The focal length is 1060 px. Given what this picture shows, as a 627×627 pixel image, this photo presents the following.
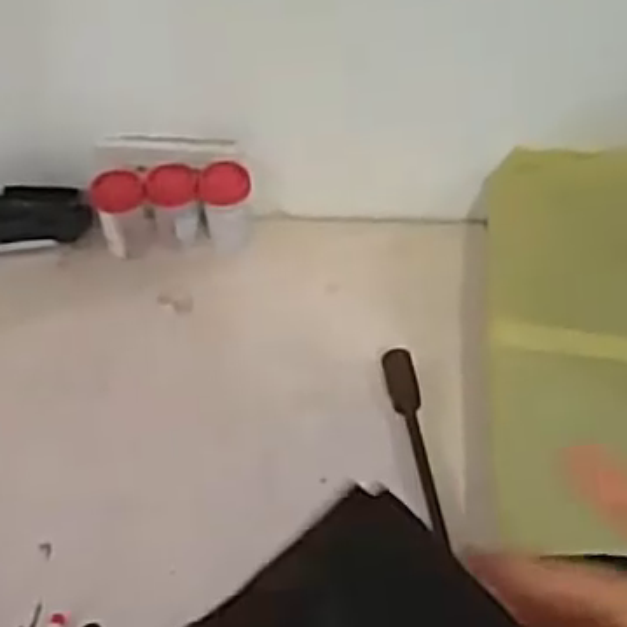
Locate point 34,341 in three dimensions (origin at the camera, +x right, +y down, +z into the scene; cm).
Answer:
(-22.7, 2.3, 87.4)

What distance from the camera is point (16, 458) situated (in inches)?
30.94

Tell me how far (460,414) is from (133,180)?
33.8cm

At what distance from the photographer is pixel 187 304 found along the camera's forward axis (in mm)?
893

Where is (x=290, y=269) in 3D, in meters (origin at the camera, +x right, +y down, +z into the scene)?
(-0.019, -0.037, 0.913)

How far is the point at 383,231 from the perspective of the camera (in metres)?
0.94

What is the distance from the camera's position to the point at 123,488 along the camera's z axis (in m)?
0.77

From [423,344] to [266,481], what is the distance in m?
0.17

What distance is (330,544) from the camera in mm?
295

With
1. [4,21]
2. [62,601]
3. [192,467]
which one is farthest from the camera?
[4,21]

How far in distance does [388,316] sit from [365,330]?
0.079 ft

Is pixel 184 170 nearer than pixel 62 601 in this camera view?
No

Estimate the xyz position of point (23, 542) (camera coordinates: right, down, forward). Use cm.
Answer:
(-19.9, 15.7, 73.6)

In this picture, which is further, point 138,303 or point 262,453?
point 138,303

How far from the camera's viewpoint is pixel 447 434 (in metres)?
0.78

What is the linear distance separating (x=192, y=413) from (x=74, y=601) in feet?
0.56

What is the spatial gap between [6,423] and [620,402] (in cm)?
45.0

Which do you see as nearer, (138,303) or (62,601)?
(62,601)

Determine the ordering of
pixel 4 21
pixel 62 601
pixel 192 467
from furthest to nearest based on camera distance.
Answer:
pixel 4 21, pixel 192 467, pixel 62 601

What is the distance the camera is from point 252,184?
93.0 cm

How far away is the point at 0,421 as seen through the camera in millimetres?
810

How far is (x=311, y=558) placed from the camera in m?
0.30

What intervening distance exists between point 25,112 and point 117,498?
1.159 ft
